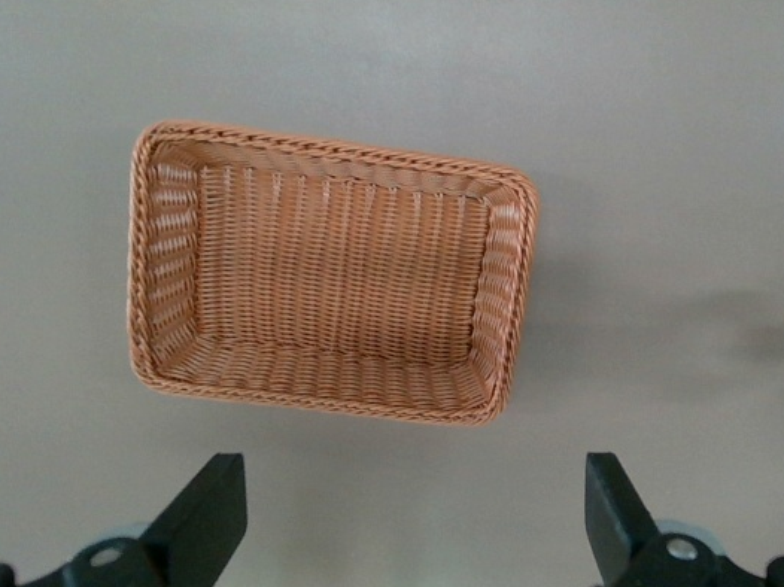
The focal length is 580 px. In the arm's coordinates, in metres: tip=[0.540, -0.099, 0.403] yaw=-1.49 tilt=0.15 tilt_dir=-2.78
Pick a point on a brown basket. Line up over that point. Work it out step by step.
Brown basket: at (327, 274)
Where the gripper would land: (424, 217)
Gap right in the image ≈ -0.096 m
Gap up in the image ≈ -0.053 m
Image right, in the arm's axes = (cos(yaw), sin(yaw)) = (cos(-1.49), sin(-1.49)) = (0.081, -0.997)
Image up, in the arm's axes = (-sin(yaw), cos(yaw)) = (0.997, 0.081)
Move = gap right × image right + gap up × image up = -0.096 × (0.081, -0.997) + (-0.053) × (0.997, 0.081) = (-0.061, 0.091) m
Target = tip + move = (0.540, -0.099) + (-0.061, 0.091) = (0.479, -0.008) m
Distance to move = √((-0.061)² + 0.091²) = 0.110 m
Lined up to begin with (within 0.02 m)? 0.110 ≥ 0.02, so no
